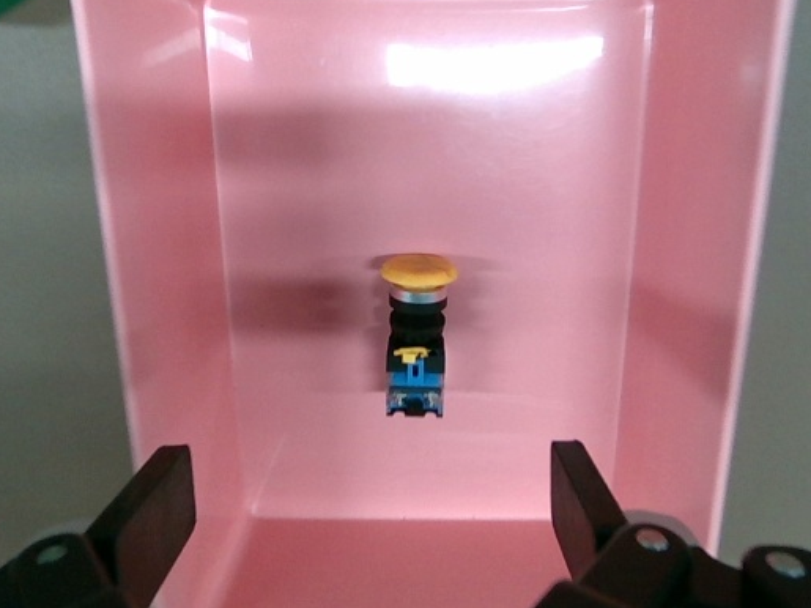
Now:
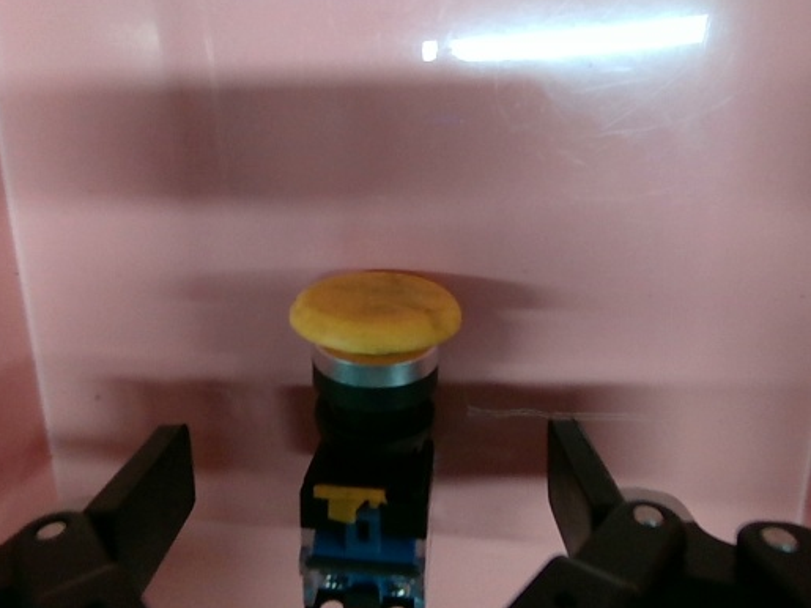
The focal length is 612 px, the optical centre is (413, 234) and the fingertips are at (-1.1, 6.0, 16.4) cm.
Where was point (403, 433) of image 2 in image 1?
[435, 322]
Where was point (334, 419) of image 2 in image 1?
[399, 318]
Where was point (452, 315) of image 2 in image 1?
[454, 271]
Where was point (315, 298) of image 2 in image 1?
[391, 260]
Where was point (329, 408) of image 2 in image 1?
[397, 313]
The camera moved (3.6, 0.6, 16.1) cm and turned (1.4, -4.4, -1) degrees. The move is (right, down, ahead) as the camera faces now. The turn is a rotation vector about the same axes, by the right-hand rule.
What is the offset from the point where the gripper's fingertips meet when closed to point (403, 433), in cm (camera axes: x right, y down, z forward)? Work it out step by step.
Same point in image 1: (435, 322)
Lens distortion: small
Corrected for the turn = (435, 322) rotated by (-1.4, 4.4, 1) degrees = (481, 339)
Shift in y = 339 - 433 = -94 px
Pixels from centre = 339 - 234 = 105 px
Depth = (focal length * move down - pixels from centre * move ahead) / shift = (612 * 0.6 - 105 * 16.1) / (-94) = (367.2 - 1690.5) / (-94) = -1323.3 / (-94) = 14.1 cm
Right of the camera = (x - centre x) * depth / focal length = (403 - 413) * 14.1 / 612 = -0.2 cm
Down from the camera = (y - centre y) * depth / focal length = (433 - 234) * 14.1 / 612 = 4.6 cm
Offset = (right, down, depth) - fingertips = (-0.2, 4.6, 14.1) - (-1.1, 6.0, 16.4) = (0.9, -1.4, -2.3) cm
Between the fingers? maybe
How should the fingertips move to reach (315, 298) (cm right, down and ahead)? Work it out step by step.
Same point in image 1: (391, 260)
Lens distortion: small
Corrected for the turn = (391, 260) rotated by (-1.4, 4.4, 1) degrees = (437, 275)
Shift in x = 437 - 315 = 122 px
Pixels from centre = 437 - 413 = 24 px
Depth = (focal length * move right - pixels from centre * move ahead) / shift = (612 * 3.6 - 24 * 16.1) / 122 = (2203.2 - 386.4) / 122 = 1816.8 / 122 = 14.9 cm
Right of the camera = (x - centre x) * depth / focal length = (315 - 413) * 14.9 / 612 = -2.4 cm
Down from the camera = (y - centre y) * depth / focal length = (298 - 234) * 14.9 / 612 = 1.6 cm
Offset = (right, down, depth) - fingertips = (-2.4, 1.6, 14.9) - (-1.1, 6.0, 16.4) = (-1.3, -4.4, -1.5) cm
Between the fingers? no
